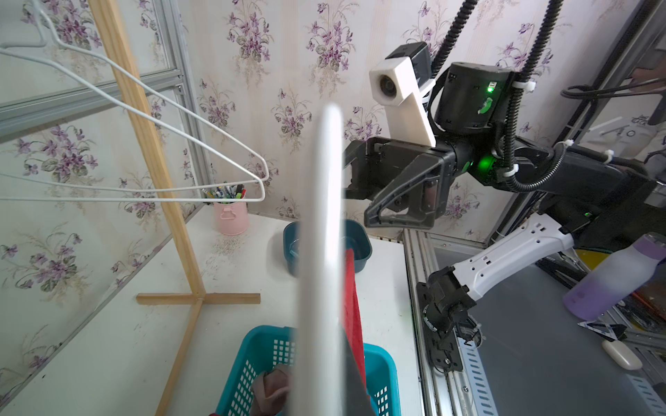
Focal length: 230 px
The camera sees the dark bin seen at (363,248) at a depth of 695 mm.
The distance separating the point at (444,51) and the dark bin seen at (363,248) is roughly 556 mm.
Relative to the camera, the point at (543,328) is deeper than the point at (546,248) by 179 mm.
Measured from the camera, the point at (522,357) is 526 mm away.
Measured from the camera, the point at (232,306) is 554 mm away.
